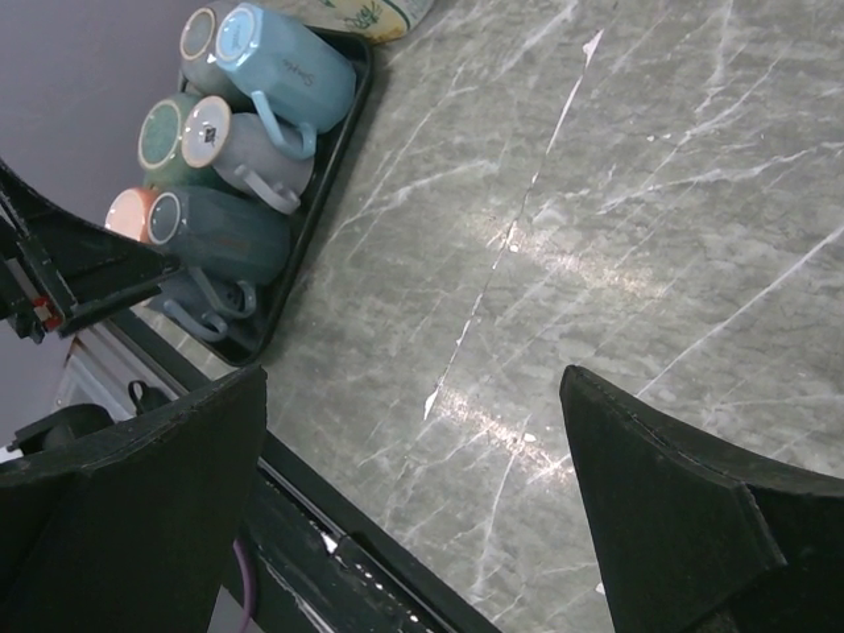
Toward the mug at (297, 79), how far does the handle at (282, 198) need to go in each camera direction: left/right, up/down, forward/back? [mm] Right by 22mm, up by 96mm, back by 36mm
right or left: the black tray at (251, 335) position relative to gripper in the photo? Left
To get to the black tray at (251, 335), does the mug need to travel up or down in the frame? Down
